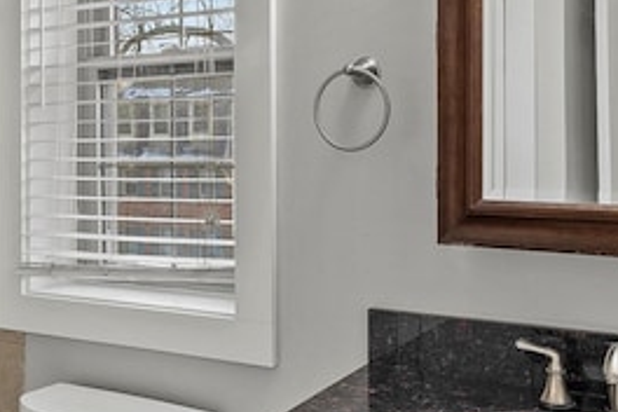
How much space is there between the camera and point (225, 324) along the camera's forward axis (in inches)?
74.7

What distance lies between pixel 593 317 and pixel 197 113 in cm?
100

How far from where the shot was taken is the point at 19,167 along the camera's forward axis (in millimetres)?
2205

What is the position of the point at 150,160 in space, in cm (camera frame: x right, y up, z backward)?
(-39, 11, -207)

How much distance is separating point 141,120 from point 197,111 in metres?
0.18

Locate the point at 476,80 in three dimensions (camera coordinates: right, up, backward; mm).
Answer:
(309, 232, -1563)

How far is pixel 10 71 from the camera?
220cm

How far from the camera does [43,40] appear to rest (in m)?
2.21

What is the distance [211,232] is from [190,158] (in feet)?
0.62

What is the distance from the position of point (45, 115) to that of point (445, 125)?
3.79 ft

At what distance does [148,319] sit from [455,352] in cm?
77

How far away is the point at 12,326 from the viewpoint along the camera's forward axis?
2.25 metres

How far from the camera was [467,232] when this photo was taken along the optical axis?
5.17 ft

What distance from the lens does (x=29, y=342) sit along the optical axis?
229 centimetres

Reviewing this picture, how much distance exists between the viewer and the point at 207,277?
195 cm

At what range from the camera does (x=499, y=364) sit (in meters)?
1.58

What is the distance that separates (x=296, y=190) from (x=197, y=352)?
1.47ft

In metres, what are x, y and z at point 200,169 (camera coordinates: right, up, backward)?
(-0.26, 0.09, -2.01)
